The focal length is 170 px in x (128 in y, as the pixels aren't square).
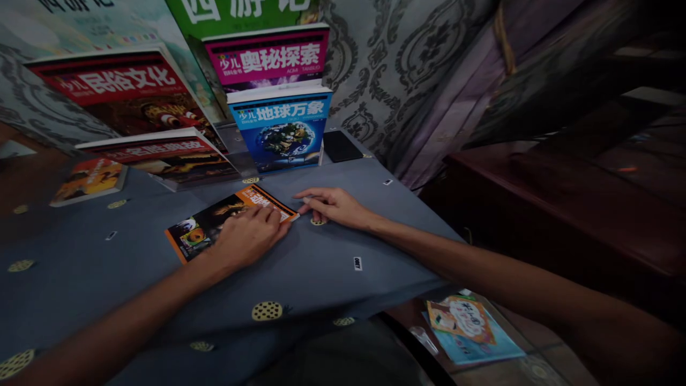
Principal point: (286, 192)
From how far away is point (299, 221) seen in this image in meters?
0.311

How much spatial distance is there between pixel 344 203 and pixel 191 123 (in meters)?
0.301

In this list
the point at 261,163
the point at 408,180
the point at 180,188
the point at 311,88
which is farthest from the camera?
the point at 408,180

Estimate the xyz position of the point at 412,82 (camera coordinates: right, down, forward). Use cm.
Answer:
(44.8, -51.6, 59.9)

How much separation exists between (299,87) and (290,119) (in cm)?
5.7

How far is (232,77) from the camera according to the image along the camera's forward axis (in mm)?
231

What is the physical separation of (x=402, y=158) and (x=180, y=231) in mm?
1025

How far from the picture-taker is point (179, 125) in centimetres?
28.2

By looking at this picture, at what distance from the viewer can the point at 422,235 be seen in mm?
223

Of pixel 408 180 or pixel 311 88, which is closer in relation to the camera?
pixel 311 88

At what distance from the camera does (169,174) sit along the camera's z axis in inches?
13.87

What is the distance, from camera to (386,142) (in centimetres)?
85.9

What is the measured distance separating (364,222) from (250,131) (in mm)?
260

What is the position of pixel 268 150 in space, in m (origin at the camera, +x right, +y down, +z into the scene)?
(-0.035, -0.110, 0.335)

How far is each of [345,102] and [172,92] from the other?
0.585m

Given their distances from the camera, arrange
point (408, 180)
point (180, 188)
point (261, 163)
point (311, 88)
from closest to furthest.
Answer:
point (311, 88) → point (261, 163) → point (180, 188) → point (408, 180)

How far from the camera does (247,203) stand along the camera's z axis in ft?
1.128

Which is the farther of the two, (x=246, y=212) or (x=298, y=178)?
(x=298, y=178)

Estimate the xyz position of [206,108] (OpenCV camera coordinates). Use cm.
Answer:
(-14.1, -19.8, 30.2)

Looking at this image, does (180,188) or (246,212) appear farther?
(180,188)

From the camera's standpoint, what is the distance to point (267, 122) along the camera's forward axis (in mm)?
271

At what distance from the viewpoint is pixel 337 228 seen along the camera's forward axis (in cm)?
29.5

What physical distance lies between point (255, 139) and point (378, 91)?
0.596m
